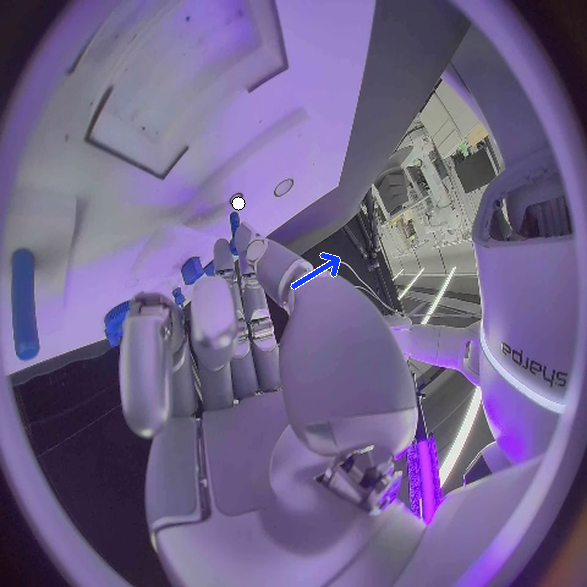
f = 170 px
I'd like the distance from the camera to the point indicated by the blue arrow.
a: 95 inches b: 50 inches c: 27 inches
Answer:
c
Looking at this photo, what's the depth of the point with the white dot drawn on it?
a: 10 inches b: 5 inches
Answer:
b
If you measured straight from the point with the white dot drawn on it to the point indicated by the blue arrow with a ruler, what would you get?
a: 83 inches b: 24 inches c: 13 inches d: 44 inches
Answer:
b
